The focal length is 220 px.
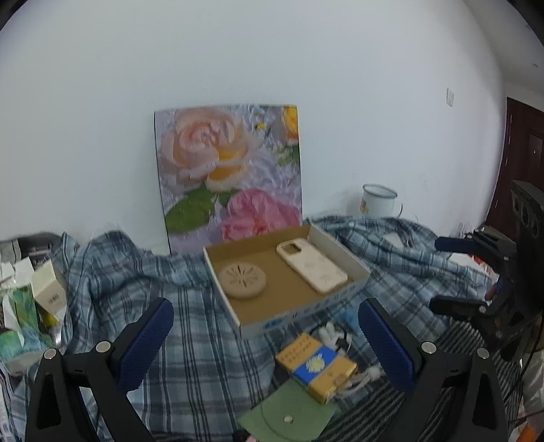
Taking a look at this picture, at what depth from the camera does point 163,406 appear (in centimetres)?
16.8

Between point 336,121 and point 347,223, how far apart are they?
27.6 centimetres

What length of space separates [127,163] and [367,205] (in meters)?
0.598

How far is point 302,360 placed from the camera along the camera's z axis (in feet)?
0.728

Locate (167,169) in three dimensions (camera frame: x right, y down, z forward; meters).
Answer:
(-0.197, -0.100, 0.384)

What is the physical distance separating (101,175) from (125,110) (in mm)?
139

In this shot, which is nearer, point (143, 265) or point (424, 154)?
point (143, 265)

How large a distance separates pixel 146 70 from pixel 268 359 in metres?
0.526

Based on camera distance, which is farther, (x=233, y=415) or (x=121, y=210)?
(x=121, y=210)

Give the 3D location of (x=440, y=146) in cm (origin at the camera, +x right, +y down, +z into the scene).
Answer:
(84.6, -38.7, 84.7)

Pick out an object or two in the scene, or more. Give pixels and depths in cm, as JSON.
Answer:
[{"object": "green pouch", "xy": [288, 422], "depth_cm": 15.3}, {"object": "yellow-blue pack", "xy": [317, 367], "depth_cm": 20.8}, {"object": "cardboard box", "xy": [284, 280], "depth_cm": 38.4}, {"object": "beige phone case", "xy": [312, 267], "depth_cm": 40.1}, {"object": "plaid cloth", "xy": [193, 334], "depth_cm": 26.9}]

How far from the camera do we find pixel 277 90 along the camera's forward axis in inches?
17.48

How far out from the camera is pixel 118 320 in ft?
0.827

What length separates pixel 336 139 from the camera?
56.8 centimetres

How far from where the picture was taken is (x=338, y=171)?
0.618m

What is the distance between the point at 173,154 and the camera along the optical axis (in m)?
0.382

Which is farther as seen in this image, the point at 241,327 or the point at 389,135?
the point at 389,135

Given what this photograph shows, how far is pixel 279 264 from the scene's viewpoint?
42.1 centimetres
